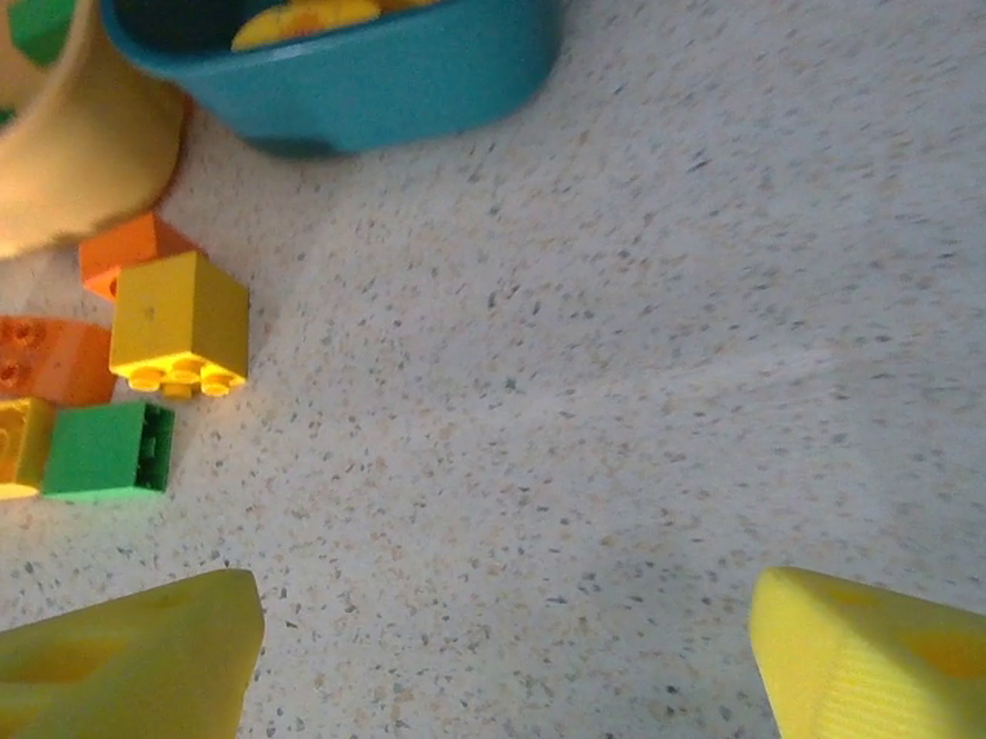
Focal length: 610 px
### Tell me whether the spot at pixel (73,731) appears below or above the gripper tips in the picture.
below

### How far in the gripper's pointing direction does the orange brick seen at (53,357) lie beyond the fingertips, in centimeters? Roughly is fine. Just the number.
13

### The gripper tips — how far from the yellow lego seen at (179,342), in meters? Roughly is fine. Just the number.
0.15

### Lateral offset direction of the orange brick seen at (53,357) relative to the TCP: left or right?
left

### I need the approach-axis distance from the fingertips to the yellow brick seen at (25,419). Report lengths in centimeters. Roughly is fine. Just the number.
12

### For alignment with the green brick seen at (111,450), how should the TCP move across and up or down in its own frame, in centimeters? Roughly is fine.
14 left; 4 down

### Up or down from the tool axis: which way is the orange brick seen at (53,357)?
down

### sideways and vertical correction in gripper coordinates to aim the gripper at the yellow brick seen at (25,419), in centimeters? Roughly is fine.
17 left; 4 down

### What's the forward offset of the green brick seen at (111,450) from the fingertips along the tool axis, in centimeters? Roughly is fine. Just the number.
11

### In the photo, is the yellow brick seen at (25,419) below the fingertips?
no

